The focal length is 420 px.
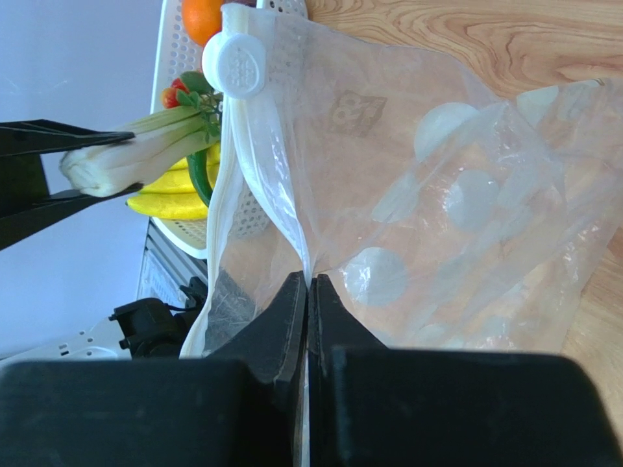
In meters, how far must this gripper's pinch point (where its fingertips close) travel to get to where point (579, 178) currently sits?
0.215

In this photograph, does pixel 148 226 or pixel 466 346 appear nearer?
pixel 466 346

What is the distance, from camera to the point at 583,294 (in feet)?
0.941

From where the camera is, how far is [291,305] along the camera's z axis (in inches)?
4.27

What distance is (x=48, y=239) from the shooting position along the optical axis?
2.400 feet

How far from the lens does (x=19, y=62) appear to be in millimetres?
591

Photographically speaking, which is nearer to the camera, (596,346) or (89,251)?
(596,346)

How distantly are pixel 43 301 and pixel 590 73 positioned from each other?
88.4 centimetres

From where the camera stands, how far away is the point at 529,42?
0.305 meters

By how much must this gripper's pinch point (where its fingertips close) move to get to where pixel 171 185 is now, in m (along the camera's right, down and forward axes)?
(-0.188, -0.082, 0.417)

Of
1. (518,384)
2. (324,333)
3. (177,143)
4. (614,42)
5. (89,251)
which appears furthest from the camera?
(89,251)

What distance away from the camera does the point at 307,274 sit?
135 millimetres

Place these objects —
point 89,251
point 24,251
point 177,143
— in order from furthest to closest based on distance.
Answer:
point 89,251
point 24,251
point 177,143

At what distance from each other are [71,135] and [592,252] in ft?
1.252

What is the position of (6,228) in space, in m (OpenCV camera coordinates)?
(-0.210, -0.003, 0.283)

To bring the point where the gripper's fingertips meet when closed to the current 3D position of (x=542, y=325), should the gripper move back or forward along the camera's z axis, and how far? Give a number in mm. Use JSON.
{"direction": "forward", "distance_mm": 141}

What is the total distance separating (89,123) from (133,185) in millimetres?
423

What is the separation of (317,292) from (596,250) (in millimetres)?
244

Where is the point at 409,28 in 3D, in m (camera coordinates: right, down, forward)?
(0.089, -0.186, 0.378)

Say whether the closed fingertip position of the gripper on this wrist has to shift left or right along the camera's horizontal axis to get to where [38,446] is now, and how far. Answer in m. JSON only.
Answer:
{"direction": "left", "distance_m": 0.018}

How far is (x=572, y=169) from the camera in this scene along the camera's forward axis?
0.266 m

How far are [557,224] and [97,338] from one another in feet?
1.647

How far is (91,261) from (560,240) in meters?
0.789

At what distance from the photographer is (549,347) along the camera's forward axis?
0.977 ft

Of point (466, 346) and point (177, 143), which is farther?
point (177, 143)

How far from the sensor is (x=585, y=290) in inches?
11.26

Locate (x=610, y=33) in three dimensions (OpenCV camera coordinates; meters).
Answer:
(0.193, -0.129, 0.268)
